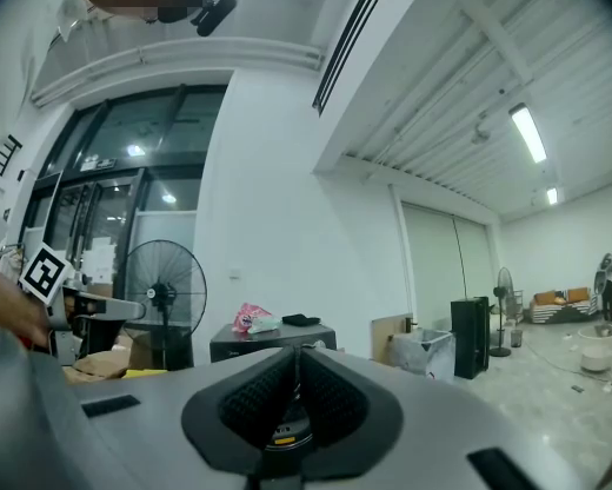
Prompt: Taking depth into account, what's the distance between the surface at (x=348, y=117) and the standing fan at (x=164, y=284)? A rough figure will do.
Response: 2.0 m.

